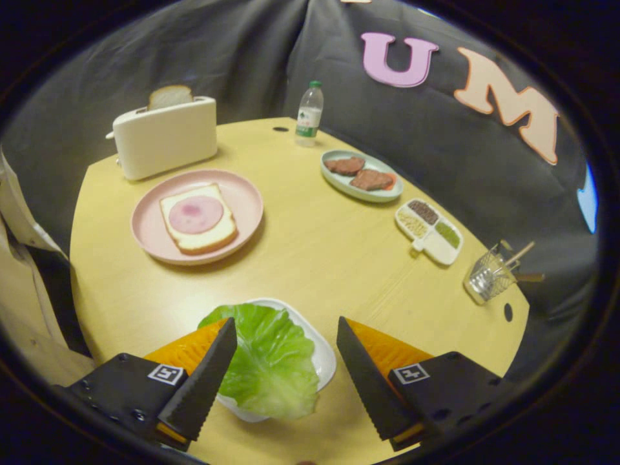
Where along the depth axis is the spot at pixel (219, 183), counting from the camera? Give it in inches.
13.5 inches.
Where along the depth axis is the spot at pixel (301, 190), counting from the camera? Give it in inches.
16.1 inches.
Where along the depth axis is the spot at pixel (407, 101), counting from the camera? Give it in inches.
18.0 inches.
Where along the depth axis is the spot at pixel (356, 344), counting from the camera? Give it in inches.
4.1 inches.
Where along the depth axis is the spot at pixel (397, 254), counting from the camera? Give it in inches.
13.4 inches.
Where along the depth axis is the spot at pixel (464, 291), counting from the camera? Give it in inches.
11.8 inches.
